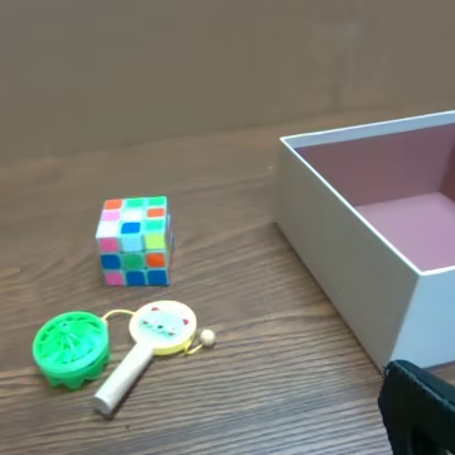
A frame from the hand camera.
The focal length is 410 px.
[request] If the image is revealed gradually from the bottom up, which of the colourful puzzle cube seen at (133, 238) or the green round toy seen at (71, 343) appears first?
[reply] the green round toy
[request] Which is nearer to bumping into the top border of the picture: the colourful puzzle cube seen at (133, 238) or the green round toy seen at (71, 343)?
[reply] the colourful puzzle cube
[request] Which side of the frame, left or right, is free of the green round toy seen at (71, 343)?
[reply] right
